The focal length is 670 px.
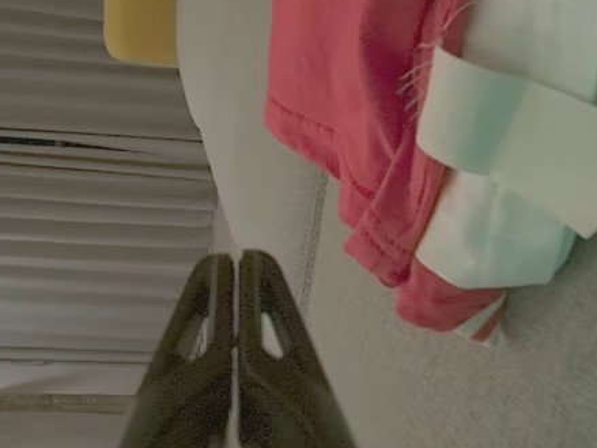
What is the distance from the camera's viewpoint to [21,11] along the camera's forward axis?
338.9cm

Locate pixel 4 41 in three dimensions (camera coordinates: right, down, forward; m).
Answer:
(-1.569, -0.977, 3.427)

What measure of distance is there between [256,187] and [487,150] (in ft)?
1.883

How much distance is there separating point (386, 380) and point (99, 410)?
3.563 meters

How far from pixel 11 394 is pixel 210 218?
4.856 feet

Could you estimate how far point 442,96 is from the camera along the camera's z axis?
0.168m

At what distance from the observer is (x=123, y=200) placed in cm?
385.8

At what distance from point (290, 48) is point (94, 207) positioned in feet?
12.427

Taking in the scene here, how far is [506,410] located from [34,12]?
3.708 m

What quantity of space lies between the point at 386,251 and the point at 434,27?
0.066 metres

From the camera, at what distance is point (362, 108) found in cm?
21.4

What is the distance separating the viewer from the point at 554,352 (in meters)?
0.188

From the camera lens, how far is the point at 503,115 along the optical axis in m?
0.164

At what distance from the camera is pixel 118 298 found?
4071 millimetres

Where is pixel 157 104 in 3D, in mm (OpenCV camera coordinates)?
(-798, -676, 3702)

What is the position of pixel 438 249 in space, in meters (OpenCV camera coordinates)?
(0.039, 0.007, 0.192)

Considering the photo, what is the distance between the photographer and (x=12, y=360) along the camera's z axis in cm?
408.6

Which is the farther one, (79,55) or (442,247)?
(79,55)

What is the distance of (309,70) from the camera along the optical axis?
0.794 feet
